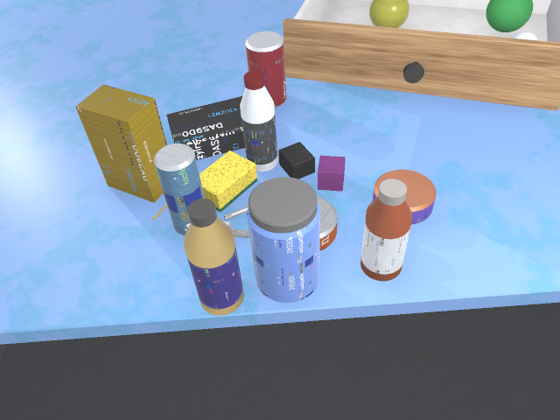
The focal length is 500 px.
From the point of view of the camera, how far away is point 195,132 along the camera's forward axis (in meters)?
0.826

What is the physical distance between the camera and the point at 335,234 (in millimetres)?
694

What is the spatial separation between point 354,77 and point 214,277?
372mm

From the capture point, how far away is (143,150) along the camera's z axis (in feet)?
2.313

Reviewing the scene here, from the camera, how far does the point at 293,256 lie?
1.850 feet

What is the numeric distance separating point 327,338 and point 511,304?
3.216 feet

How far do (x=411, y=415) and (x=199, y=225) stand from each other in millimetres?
1131

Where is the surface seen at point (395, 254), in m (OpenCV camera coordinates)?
(0.139, 0.053, 0.615)

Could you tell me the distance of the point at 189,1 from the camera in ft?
4.123

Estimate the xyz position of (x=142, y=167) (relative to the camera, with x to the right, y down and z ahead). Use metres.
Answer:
(-0.199, -0.061, 0.717)

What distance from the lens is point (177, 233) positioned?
726 millimetres

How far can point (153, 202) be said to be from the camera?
0.770 meters

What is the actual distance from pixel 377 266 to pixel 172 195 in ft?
0.912

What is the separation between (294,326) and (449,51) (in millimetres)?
1115

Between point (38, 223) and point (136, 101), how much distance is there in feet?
0.815

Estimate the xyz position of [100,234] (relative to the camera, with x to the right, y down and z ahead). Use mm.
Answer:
(-265, 37, 731)

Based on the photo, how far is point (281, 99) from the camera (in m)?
0.914

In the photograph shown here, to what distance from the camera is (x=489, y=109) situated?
2.908 feet

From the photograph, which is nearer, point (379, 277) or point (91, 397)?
point (379, 277)
